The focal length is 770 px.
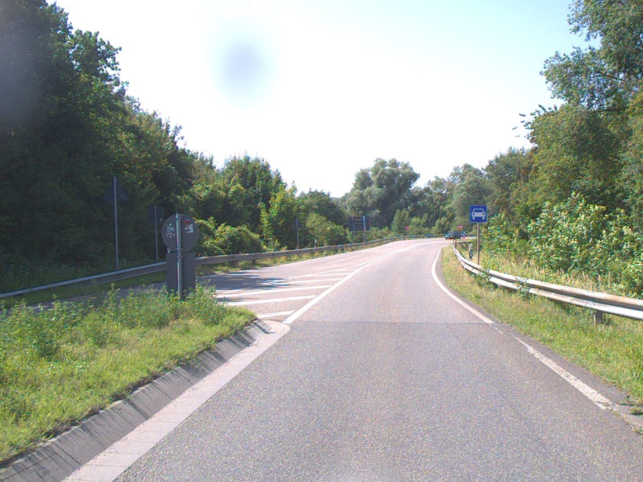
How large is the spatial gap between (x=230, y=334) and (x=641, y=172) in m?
22.3

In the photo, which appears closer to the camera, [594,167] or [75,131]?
[75,131]

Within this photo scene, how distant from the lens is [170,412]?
6.55 meters

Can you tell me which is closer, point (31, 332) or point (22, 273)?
point (31, 332)

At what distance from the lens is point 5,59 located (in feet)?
80.1

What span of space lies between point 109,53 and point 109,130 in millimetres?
3570

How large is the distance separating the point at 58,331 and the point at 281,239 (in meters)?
60.3

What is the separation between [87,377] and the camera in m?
6.76

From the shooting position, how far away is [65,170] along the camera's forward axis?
92.9 feet

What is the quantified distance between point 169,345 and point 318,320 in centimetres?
522

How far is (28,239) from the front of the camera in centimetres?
2653

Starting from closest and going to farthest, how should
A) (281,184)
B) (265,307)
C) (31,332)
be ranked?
1. (31,332)
2. (265,307)
3. (281,184)

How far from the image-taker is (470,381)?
26.3 feet

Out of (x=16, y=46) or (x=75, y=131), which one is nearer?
(x=16, y=46)

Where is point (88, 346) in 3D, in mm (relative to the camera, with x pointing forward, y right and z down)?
(8429, -2480, 1072)

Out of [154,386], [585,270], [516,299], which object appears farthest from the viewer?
[585,270]

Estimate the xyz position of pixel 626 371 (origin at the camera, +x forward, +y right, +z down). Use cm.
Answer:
(784, 319, 131)

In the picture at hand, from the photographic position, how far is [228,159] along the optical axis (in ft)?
205

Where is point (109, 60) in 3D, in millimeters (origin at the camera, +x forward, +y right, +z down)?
(29460, -7972, -6477)

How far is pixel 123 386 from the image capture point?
661cm

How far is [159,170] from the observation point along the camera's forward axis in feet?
128

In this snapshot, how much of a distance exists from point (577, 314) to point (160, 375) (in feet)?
31.6

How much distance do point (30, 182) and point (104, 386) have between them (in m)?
22.1
